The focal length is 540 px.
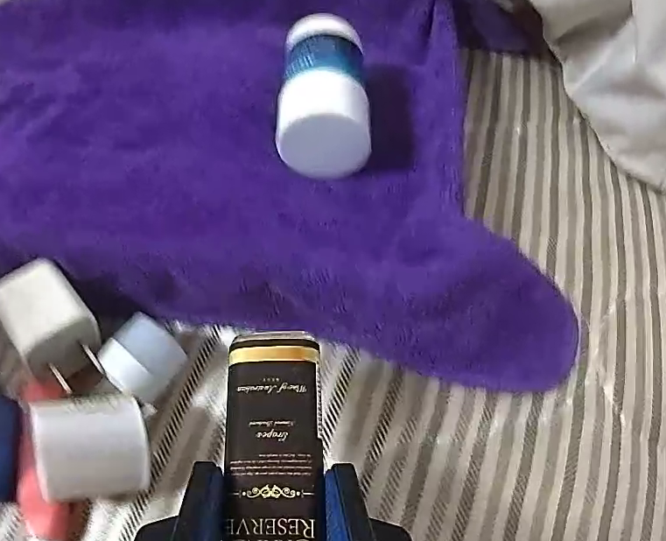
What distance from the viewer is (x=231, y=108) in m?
0.247

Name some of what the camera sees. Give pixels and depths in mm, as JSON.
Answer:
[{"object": "purple towel", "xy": [132, 167], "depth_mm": 226}, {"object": "black box", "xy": [269, 474], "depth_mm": 111}, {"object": "white cap", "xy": [88, 447], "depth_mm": 130}, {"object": "white charger plug", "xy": [45, 316], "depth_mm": 147}]

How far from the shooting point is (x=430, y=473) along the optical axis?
153 mm

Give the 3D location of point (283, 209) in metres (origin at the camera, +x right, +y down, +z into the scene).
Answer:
(-0.019, -0.024, 0.208)

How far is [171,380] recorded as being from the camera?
161 mm

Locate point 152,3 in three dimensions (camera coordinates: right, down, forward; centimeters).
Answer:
(-10.3, -16.6, 28.6)

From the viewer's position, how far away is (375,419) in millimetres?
163

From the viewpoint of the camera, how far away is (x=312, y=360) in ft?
0.427

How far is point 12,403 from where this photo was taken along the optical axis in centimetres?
14.9

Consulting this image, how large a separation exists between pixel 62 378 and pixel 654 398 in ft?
0.657

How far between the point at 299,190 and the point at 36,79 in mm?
199

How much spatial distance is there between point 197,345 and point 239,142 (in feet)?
0.323

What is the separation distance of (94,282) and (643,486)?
0.196 meters

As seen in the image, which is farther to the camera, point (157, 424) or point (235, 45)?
point (235, 45)

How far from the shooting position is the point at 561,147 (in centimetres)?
23.9

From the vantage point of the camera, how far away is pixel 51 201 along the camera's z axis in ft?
0.713

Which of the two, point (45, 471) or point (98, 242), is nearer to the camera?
point (45, 471)

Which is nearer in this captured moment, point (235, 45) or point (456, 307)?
point (456, 307)
